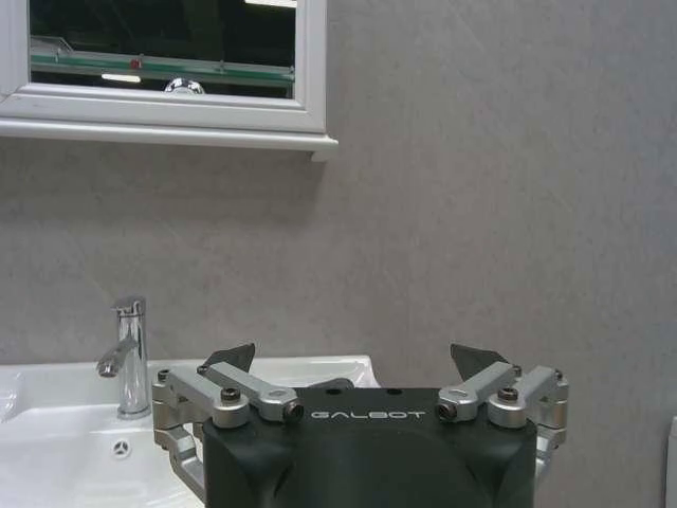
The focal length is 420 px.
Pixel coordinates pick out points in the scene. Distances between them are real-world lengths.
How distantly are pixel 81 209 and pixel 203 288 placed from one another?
0.245m

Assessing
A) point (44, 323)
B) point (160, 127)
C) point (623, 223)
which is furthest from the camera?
point (623, 223)

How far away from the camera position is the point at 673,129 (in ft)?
2.851

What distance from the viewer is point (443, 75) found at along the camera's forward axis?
2.603 feet

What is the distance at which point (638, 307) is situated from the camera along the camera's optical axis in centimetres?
87.8

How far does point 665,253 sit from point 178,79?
1.029 meters

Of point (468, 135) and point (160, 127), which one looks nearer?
point (160, 127)

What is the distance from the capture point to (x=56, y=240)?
0.703 meters

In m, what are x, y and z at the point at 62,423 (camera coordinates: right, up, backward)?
(-0.416, -0.259, -0.636)

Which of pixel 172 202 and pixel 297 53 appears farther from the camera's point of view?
pixel 172 202

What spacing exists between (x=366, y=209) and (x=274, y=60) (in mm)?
301

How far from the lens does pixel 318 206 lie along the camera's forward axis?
2.527 ft

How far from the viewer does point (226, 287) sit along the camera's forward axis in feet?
2.460

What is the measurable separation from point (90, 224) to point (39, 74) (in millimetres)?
238

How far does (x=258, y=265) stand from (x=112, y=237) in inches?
10.04

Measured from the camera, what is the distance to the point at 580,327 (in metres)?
0.861

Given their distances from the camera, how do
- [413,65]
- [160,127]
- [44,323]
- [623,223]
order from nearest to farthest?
[160,127]
[44,323]
[413,65]
[623,223]

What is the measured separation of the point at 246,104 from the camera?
2.091 ft

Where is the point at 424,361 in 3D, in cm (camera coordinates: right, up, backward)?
(18.4, -20.7, -81.7)

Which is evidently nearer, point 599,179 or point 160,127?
point 160,127

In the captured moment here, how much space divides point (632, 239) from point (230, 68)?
2.855 feet

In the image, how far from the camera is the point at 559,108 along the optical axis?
0.832m

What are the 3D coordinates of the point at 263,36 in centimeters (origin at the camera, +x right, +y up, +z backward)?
(-11.0, 35.8, -66.8)
